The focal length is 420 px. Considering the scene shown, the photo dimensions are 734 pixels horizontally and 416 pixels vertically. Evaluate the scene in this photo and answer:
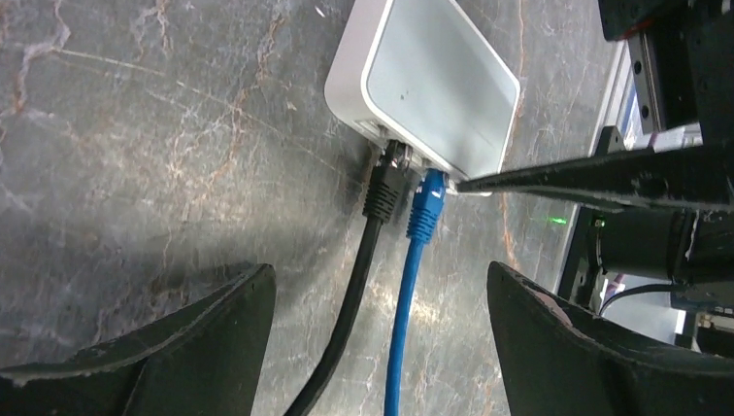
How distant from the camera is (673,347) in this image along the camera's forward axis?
0.074m

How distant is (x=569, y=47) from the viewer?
32.1 cm

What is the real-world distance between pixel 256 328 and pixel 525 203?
0.724 ft

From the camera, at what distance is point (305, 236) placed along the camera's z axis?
6.54 inches

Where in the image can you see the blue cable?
[398,343]

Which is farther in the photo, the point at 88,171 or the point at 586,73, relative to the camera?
the point at 586,73

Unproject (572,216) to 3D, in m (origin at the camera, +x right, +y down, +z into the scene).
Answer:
(0.174, 0.007, 0.346)

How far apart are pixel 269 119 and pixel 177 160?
36 mm

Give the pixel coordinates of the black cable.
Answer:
[340, 343]

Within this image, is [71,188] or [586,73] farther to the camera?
[586,73]

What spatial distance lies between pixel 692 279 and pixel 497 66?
0.223 meters

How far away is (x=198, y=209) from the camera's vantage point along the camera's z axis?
0.452 feet

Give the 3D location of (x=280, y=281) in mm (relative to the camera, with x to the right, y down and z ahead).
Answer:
(-33, 28, 160)

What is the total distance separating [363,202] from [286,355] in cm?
7.0

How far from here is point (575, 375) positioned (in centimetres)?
7.7

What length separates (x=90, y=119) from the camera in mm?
117

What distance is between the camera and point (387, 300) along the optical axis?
201mm

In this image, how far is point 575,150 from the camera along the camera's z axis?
342 millimetres
